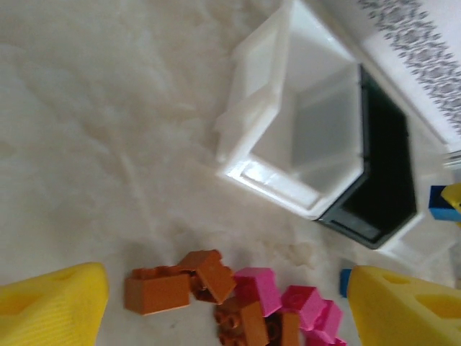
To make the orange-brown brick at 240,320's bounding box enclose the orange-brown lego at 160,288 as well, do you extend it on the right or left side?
left
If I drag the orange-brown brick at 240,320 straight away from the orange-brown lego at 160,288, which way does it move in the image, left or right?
right
